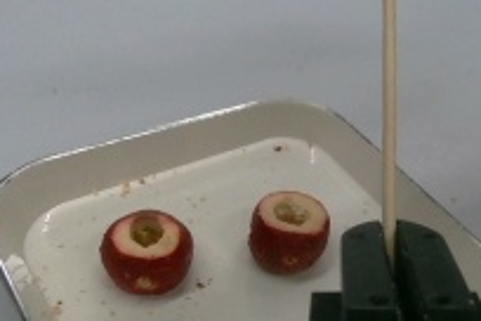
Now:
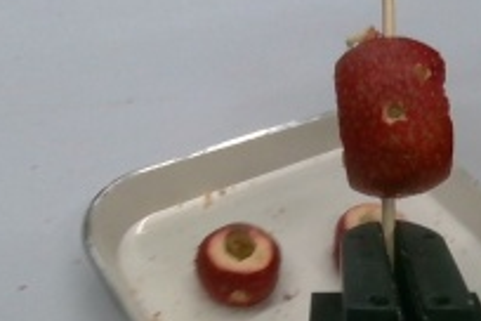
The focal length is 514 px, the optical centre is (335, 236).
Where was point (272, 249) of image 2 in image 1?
[181, 235]
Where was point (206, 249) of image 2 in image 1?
[111, 235]
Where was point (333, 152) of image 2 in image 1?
[263, 141]
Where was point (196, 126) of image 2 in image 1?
[123, 116]
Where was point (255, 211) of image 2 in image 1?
[175, 199]
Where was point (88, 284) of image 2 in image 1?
out of view
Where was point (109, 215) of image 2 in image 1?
[14, 203]
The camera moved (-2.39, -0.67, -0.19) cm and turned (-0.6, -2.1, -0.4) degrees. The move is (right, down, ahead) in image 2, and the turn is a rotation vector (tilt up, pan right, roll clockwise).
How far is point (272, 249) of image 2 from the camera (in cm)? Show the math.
Match in image 1: (181, 235)
Lens distortion: small
Without the rotation = (181, 235) rotated by (0.6, 2.1, 0.4) degrees = (201, 229)
Shift in x = 201 - 272 = -71 px
Pixels from centre = 201 - 335 = -134 px
Depth = (focal length * move right - pixels from centre * move ahead) / shift = (514 * (-2.39) - (-134) * (-0.19)) / (-71) = (-1228.46 - 25.46) / (-71) = -1253.92 / (-71) = 17.7 cm
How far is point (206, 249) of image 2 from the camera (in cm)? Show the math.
Match in image 1: (111, 235)
Lens distortion: small
Without the rotation = (111, 235) rotated by (0.6, 2.1, 0.4) degrees = (133, 228)
Shift in x = 133 - 206 = -73 px
Pixels from centre = 133 - 335 = -202 px
Depth = (focal length * move right - pixels from centre * move ahead) / shift = (514 * (-2.39) - (-202) * (-0.19)) / (-73) = (-1228.46 - 38.38) / (-73) = -1266.84 / (-73) = 17.4 cm
